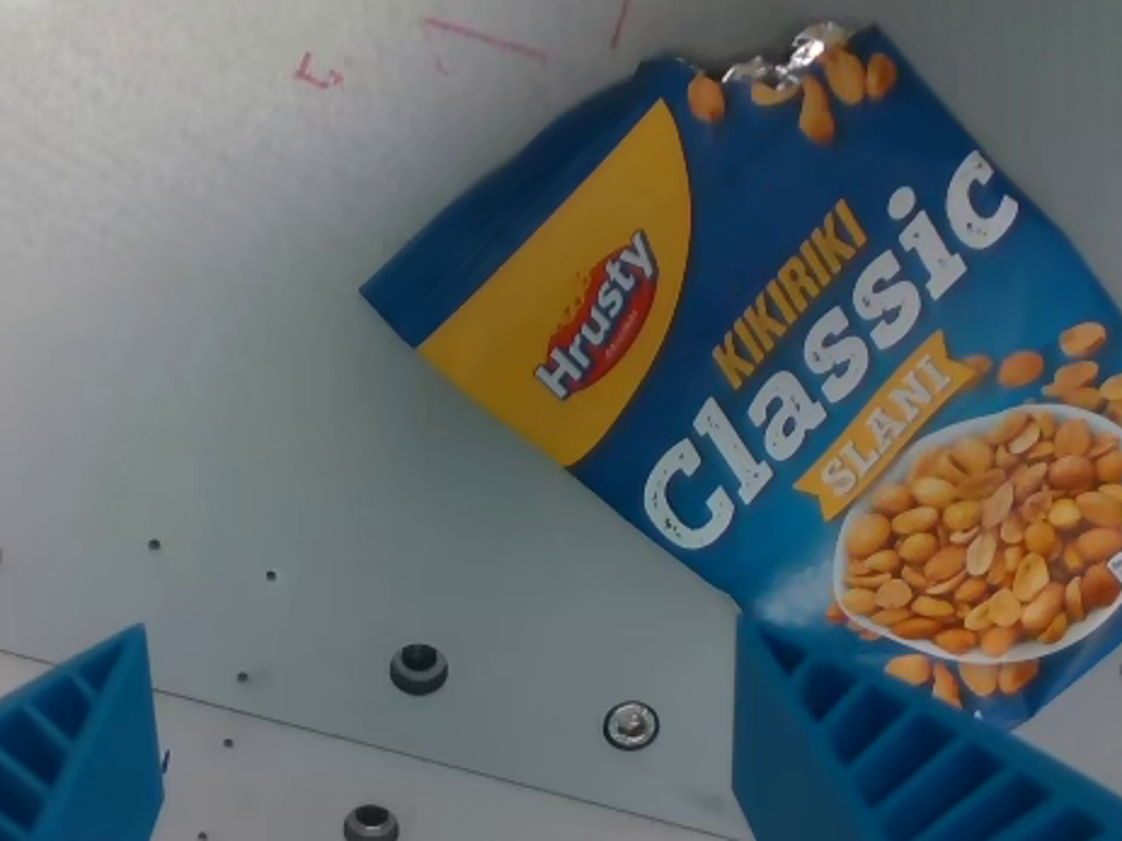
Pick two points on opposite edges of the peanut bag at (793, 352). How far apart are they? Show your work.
Physical size ≈ 21.9 cm
Endpoints: (575, 112), (1082, 670)
Size in the image = √((1082 - 575)² + (670 - 112)²) = 754 px
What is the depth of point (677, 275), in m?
0.373
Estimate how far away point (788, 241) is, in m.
0.368
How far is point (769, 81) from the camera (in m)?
0.360
